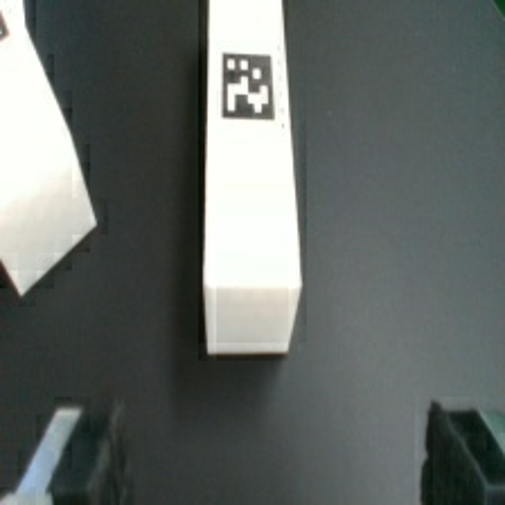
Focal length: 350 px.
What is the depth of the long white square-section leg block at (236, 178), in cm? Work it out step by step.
Real span: about 3.2 cm
Opposite edges: (201, 178), (296, 178)
Span in pixels = 296 - 201 = 95 px
Depth = focal length * real span / span in pixels = 350 * 3.2 / 95 = 11.8 cm
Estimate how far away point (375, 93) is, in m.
0.182
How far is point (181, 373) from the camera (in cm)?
12.9
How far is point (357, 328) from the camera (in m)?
0.141
